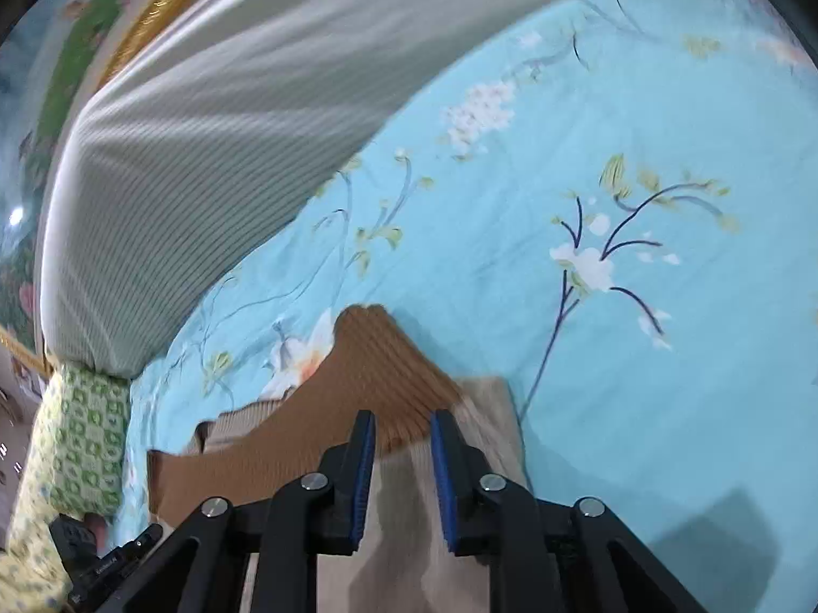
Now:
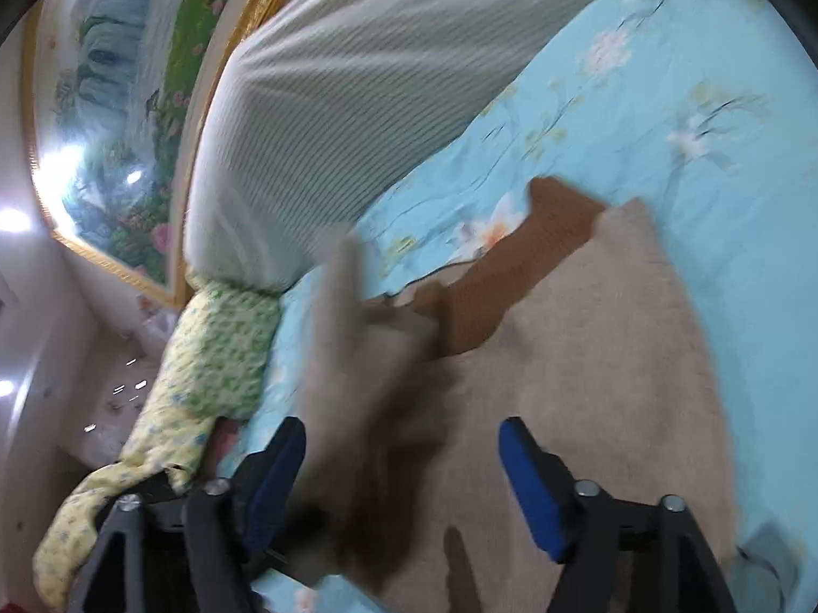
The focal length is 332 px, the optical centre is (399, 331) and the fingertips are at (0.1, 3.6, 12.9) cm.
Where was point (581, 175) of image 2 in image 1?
[415, 306]
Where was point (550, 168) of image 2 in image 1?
[376, 288]
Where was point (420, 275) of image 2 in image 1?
[234, 406]
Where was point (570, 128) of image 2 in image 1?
[410, 224]
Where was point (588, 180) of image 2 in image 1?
[424, 315]
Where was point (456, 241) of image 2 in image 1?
[273, 366]
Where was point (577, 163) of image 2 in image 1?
[412, 284]
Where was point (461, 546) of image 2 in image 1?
out of view
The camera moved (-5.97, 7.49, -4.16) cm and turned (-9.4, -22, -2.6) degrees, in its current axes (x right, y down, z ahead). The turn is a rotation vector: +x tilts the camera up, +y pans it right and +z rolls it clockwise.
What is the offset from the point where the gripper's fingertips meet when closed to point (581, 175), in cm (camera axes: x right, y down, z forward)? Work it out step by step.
Match in image 1: (415, 306)
Lens distortion: too large to triangulate
Depth: about 19.7 cm
Right of the camera: about 13.4 cm
Down from the camera: about -11.5 cm
From the fingertips = (right, down, depth) - fingertips = (13.4, -11.5, 19.7) - (0.1, 3.6, 12.9) = (13.3, -15.1, 6.8) cm
Between the fingers? no
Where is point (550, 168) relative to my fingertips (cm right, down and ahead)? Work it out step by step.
Match in image 1: (376, 288)
Lens distortion: too large to triangulate
Depth: about 23.0 cm
Right of the camera: about 12.5 cm
Down from the camera: about -13.5 cm
From the fingertips = (right, down, depth) - fingertips = (12.5, -13.5, 23.0) - (0.1, 3.6, 12.9) = (12.4, -17.1, 10.1) cm
Between the fingers? no
